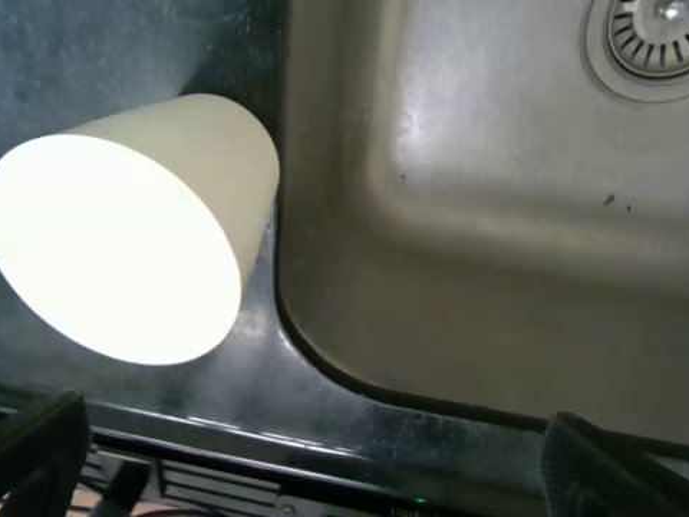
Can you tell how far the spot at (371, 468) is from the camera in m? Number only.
0.306
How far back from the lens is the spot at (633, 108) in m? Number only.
0.343
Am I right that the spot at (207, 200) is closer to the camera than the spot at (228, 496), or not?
Yes.
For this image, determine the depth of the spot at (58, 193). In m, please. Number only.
0.120
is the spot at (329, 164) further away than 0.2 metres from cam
Yes.
